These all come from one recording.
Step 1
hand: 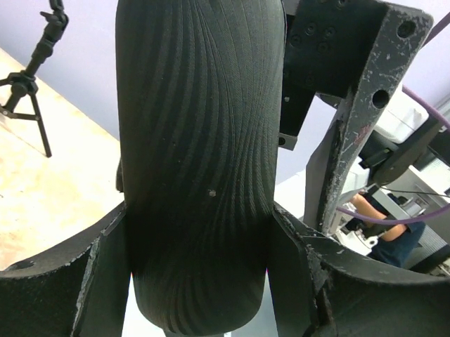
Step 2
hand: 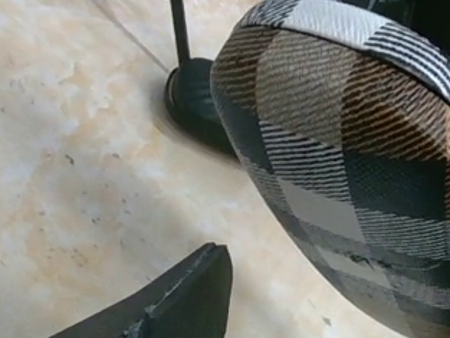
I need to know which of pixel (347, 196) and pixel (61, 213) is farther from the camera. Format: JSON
{"value": "pixel (61, 213)"}
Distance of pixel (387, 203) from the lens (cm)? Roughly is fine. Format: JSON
{"value_cm": 12}
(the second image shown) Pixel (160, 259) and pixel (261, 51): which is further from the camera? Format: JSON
{"value": "pixel (160, 259)"}
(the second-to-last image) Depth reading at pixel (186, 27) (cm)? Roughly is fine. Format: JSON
{"value_cm": 9}
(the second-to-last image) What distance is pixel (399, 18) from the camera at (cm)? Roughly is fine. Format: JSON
{"value_cm": 15}
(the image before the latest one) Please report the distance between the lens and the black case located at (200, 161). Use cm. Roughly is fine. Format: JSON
{"value_cm": 10}
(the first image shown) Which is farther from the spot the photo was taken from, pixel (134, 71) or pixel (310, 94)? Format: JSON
{"value": "pixel (310, 94)"}
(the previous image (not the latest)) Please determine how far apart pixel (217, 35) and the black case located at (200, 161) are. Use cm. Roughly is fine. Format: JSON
{"value_cm": 4}
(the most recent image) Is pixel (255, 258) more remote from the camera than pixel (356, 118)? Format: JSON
{"value": true}
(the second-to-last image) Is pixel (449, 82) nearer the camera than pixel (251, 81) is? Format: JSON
{"value": false}
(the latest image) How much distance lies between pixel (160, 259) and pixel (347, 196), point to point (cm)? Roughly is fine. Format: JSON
{"value_cm": 24}
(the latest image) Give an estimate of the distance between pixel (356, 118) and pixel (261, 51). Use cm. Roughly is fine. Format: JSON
{"value_cm": 2}
